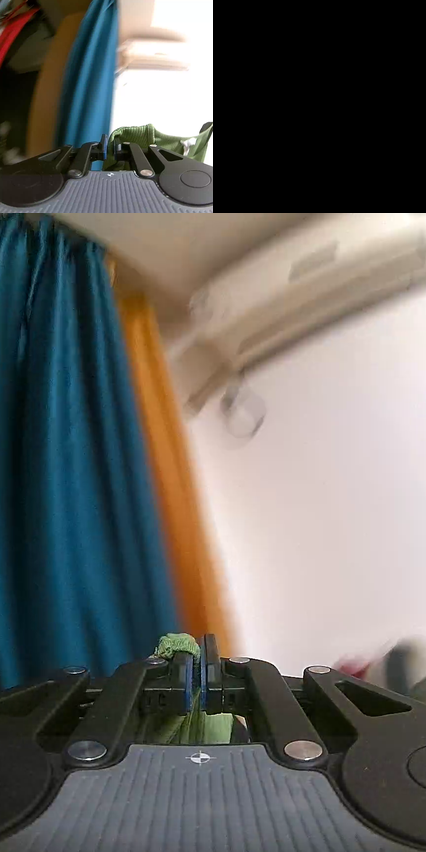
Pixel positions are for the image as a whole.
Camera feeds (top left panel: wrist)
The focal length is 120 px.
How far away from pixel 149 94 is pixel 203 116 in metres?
0.698

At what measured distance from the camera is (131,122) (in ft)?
3.923

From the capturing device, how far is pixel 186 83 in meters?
1.206

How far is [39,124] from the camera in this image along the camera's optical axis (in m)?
0.582

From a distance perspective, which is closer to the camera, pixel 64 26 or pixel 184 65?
pixel 64 26

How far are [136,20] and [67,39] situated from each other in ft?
2.725

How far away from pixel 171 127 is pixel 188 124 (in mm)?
207

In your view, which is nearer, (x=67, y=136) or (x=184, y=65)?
(x=67, y=136)

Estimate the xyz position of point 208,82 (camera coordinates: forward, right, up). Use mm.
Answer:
(1161, 1315, 320)

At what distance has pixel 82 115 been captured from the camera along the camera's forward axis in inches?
18.98

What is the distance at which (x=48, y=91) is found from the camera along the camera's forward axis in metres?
0.625

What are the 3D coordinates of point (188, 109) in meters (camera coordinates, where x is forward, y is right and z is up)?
(1.121, 0.887, -0.024)

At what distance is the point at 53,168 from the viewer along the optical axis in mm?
61

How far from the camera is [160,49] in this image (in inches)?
48.53

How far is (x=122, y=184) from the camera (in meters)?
0.052

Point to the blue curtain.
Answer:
[89,74]

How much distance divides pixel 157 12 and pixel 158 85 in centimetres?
80.6

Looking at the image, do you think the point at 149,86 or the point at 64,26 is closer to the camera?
the point at 64,26
